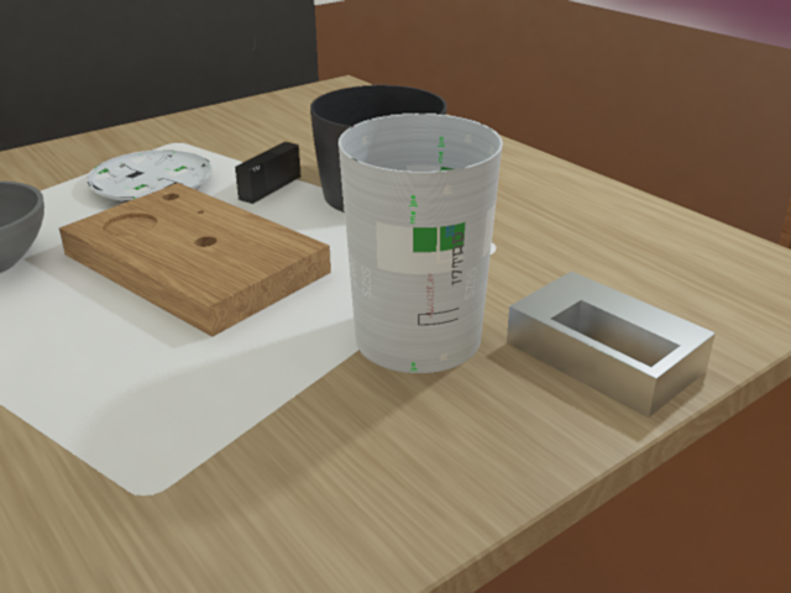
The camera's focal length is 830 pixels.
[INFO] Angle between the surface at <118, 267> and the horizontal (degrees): 89
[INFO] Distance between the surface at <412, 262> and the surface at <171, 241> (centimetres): 27.6
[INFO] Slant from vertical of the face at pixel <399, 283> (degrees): 2
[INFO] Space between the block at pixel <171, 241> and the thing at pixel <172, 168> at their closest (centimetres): 1.0
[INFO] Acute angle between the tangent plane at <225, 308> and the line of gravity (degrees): 0
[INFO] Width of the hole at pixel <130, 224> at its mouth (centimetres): 4.9
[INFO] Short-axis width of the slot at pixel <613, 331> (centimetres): 3.9
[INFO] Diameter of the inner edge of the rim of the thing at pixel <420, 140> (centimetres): 11.1
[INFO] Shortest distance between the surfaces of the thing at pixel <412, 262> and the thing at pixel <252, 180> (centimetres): 24.8
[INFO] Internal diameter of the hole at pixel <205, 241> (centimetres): 2.0
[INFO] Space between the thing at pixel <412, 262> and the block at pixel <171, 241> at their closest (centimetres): 7.3
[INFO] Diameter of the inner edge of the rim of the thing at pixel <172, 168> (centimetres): 13.1
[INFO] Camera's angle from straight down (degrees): 59
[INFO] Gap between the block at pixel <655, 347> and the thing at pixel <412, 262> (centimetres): 1.9
